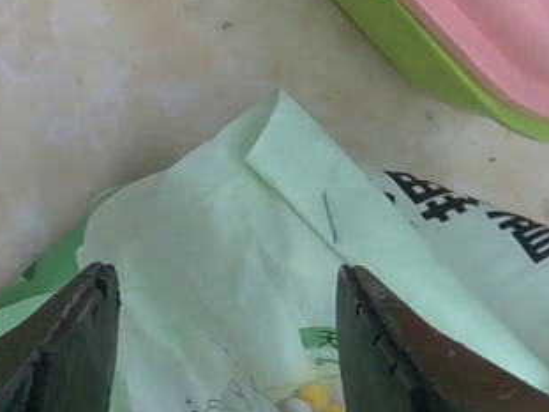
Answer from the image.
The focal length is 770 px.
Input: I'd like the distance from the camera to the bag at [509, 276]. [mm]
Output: 235
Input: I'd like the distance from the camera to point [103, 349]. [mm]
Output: 129
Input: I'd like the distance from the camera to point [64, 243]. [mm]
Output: 322
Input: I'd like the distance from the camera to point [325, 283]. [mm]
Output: 190
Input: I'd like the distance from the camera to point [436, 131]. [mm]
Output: 414
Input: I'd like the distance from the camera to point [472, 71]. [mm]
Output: 318
